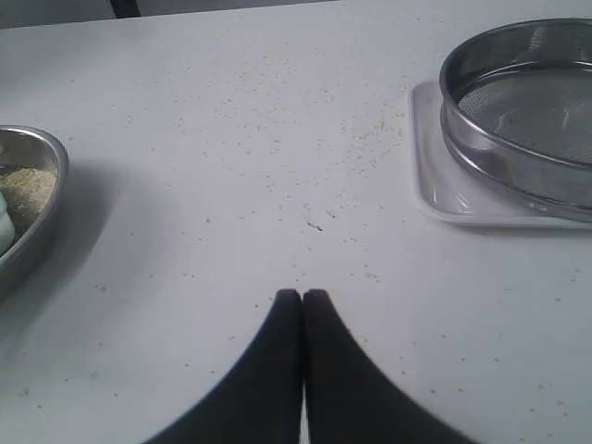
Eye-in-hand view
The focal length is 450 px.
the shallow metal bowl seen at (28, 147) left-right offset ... left 23 centimetres
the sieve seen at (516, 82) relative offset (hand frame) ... right 20 centimetres, up 3 centimetres, forward 32 centimetres
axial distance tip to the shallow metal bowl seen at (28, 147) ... 28 centimetres
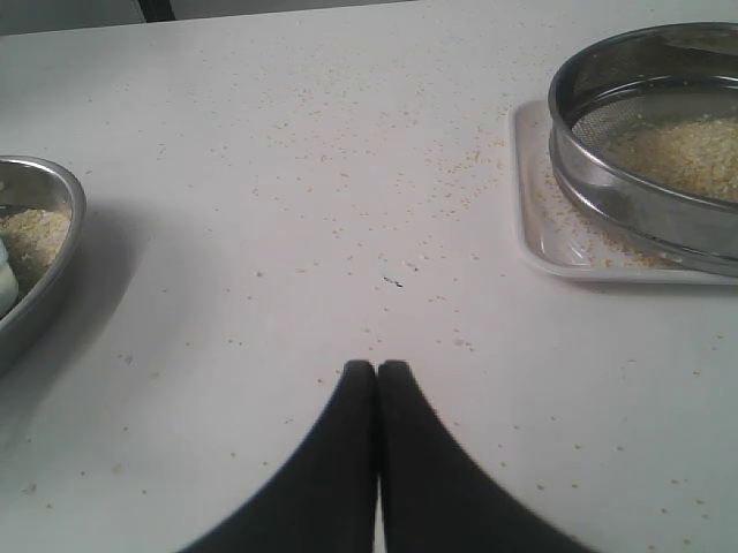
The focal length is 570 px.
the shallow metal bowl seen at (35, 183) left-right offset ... left 23 centimetres
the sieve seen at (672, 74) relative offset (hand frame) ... right 22 centimetres, up 5 centimetres, forward 33 centimetres
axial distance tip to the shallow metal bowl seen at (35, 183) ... 28 centimetres
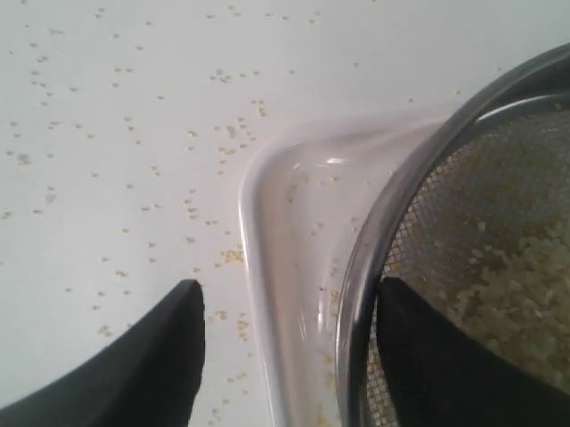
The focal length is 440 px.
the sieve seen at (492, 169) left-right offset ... right 8 centimetres
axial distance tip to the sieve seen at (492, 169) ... 6 centimetres
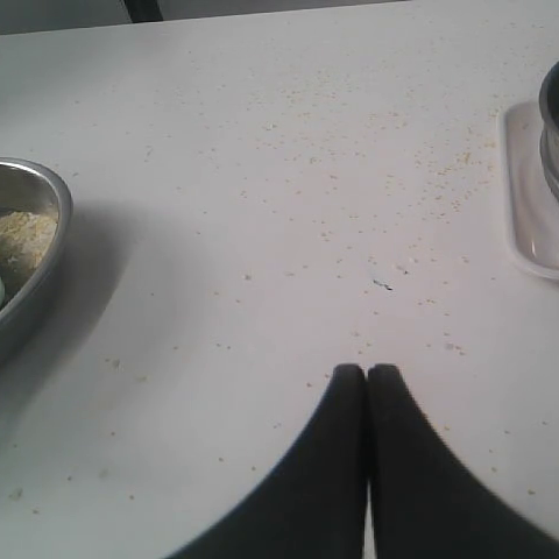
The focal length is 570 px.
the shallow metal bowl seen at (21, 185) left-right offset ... left 23 centimetres
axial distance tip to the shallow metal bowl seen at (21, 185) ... 28 centimetres
